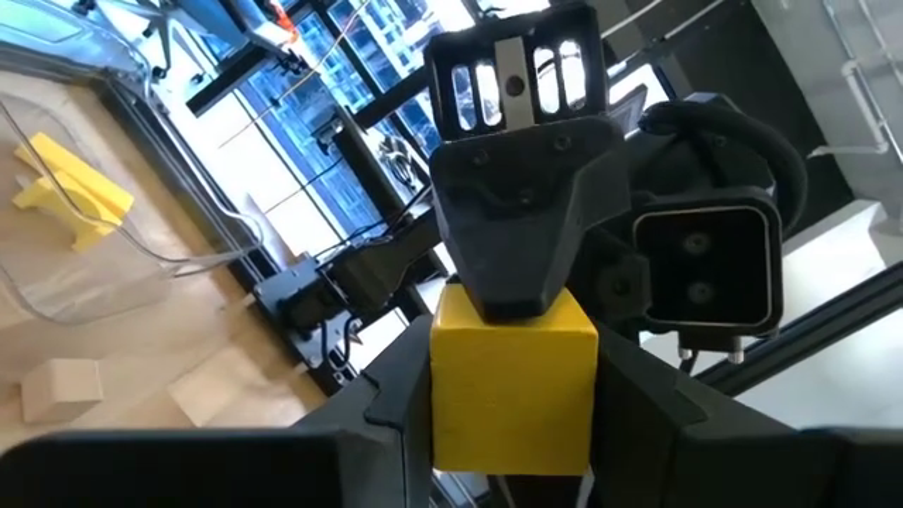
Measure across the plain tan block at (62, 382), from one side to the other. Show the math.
True size ≈ 4.2 cm
Edges: (62, 359), (62, 421)
Size in the image = 421 - 359 = 62 px
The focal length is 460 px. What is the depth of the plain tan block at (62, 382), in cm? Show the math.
Distance = focal length * true size / size in the image = 460 * 4.2 / 62 = 31.2 cm
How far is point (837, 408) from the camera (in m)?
3.00
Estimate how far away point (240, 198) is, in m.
0.68
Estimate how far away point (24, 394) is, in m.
0.30
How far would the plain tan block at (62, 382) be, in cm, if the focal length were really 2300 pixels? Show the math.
Distance = focal length * true size / size in the image = 2300 * 4.2 / 62 = 155.8 cm
